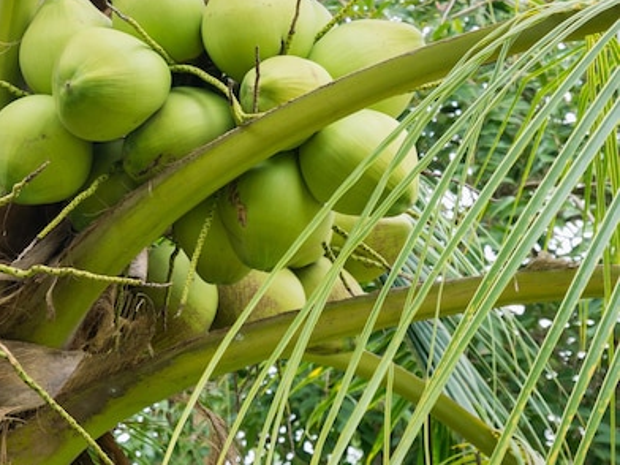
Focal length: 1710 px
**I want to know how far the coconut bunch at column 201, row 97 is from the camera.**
256 cm

